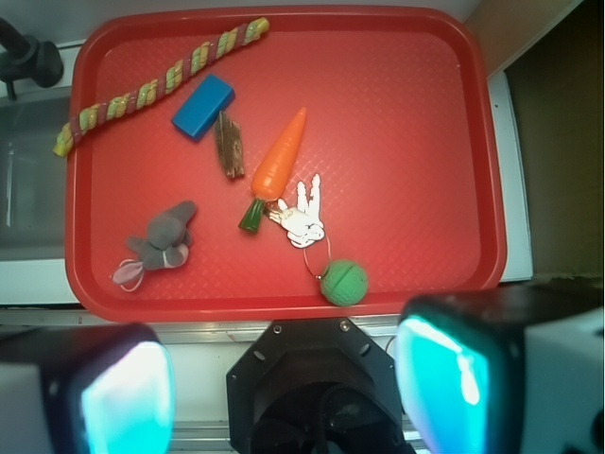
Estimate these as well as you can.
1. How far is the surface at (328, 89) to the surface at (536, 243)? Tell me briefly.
Close to 25.2cm.
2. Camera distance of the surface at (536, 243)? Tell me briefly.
The camera is 28.8cm from the surface at (536, 243).
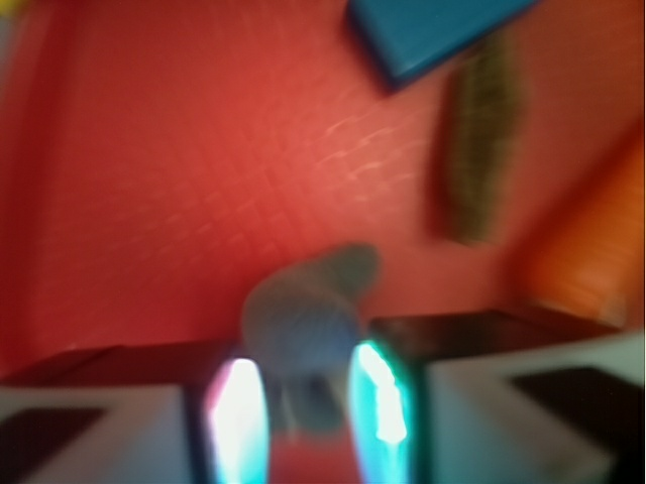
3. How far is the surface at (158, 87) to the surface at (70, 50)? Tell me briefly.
Close to 3.6cm.
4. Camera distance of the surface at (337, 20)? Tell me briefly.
The camera is 10.8cm from the surface at (337, 20).
